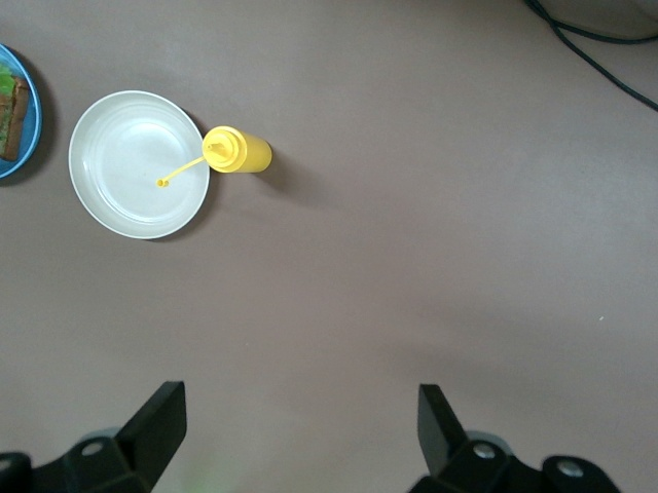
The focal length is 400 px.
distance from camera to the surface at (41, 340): 62.3 centimetres
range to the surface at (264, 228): 56.5 centimetres
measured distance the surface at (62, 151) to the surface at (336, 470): 63.5 centimetres
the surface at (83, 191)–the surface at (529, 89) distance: 61.8 centimetres
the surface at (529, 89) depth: 51.0 centimetres
